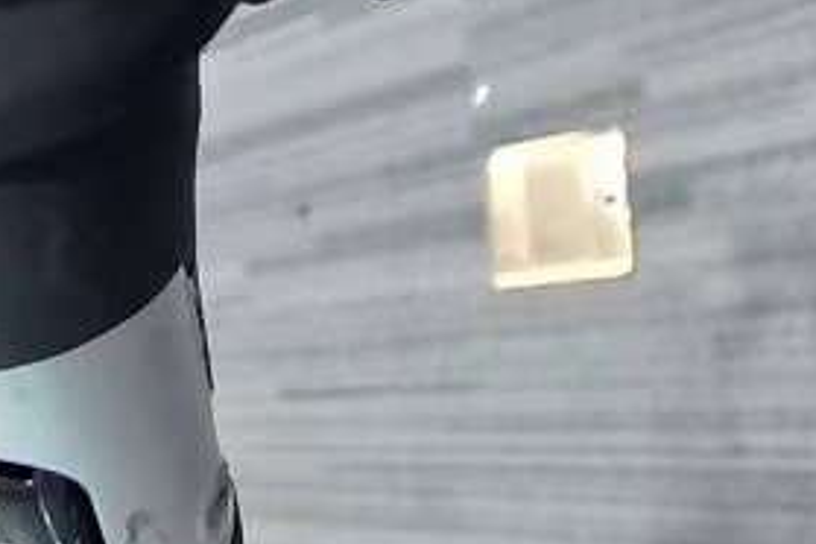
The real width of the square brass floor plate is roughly 11.2 centimeters.
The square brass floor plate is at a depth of 72.5 centimeters.
